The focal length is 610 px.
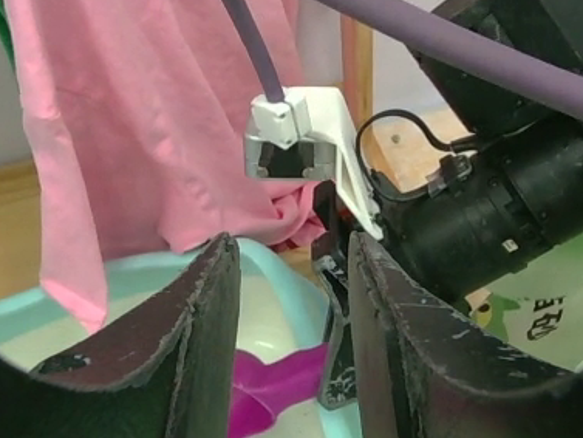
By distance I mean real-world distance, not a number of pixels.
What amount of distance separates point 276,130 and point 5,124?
1.735 ft

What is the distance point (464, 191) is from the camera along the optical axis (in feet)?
0.908

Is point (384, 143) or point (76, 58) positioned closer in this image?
point (76, 58)

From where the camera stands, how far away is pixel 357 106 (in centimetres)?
57.4

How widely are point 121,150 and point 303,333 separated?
172mm

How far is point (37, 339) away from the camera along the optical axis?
0.525m

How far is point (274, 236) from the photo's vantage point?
536mm

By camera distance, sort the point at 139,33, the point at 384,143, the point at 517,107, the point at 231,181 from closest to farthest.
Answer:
1. the point at 517,107
2. the point at 139,33
3. the point at 231,181
4. the point at 384,143

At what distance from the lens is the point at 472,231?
27.3cm

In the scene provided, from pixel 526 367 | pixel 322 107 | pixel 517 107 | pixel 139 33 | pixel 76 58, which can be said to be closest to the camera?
pixel 526 367

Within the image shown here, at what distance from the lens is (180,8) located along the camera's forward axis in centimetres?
39.0

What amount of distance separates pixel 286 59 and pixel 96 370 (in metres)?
0.480

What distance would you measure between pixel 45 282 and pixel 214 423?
353 mm

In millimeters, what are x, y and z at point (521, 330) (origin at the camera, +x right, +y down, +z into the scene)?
(146, 70, 388)

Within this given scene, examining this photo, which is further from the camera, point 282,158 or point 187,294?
point 282,158

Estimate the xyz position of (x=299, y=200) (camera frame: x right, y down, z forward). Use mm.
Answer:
(8, -20, 623)

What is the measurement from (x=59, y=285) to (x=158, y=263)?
0.075 metres

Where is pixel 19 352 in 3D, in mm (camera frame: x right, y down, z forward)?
(-232, 113, 524)

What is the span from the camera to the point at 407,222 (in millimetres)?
288

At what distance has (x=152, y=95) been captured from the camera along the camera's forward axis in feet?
1.196

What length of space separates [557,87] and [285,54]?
0.407 m

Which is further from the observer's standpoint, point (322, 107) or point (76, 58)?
point (76, 58)

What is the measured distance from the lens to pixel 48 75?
11.92 inches
